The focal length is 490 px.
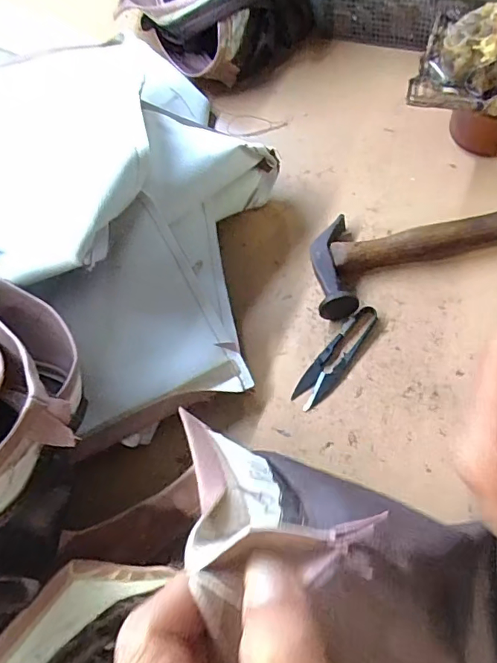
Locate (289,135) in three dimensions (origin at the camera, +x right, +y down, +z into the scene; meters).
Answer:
(0.045, -0.210, 0.505)

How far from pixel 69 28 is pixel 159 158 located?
1.005 ft

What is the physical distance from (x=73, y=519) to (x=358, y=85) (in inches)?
19.55

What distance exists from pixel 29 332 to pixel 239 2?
373 mm

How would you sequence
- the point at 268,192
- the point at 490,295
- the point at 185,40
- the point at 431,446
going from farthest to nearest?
the point at 185,40 > the point at 268,192 > the point at 490,295 > the point at 431,446

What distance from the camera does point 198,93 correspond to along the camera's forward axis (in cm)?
52.2

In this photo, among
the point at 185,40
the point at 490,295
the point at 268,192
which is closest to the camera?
the point at 490,295

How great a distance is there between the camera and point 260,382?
40.0 centimetres

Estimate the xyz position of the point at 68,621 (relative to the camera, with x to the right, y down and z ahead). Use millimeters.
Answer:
(-106, 172, 319)

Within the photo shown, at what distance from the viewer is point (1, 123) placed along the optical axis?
0.434 metres

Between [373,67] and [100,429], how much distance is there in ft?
1.546

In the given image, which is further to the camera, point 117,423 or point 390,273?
point 390,273

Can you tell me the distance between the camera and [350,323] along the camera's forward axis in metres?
0.402

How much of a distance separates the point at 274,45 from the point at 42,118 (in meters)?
0.259

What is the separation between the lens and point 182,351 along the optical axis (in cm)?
38.5

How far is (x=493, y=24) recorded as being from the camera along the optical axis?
35.2cm

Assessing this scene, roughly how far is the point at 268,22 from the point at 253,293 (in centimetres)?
31.1

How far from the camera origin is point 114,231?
374mm

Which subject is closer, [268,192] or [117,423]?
[117,423]

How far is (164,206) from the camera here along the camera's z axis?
15.45 inches

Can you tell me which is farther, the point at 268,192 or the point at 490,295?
the point at 268,192

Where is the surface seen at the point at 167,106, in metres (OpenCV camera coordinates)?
(-0.085, -0.240, 0.516)

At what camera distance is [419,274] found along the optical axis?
41.5cm
